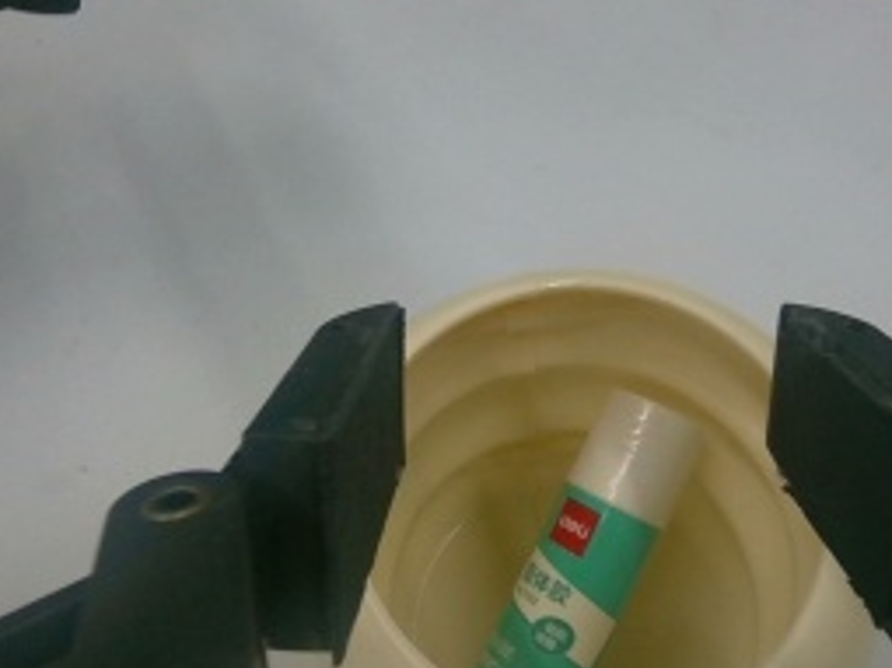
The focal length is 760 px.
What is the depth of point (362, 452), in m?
0.081
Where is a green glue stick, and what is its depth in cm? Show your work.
Pixel: (638, 459)
Opposite edges: (542, 535), (633, 579)
Span in the image = √((633 − 542)² + (579 − 535)²) = 101 px
Actual span ≈ 2.2 cm
Depth = focal length × actual span / span in the image = 760 × 2.2 / 101 = 16.6 cm
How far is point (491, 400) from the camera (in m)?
0.179
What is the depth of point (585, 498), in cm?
17.0
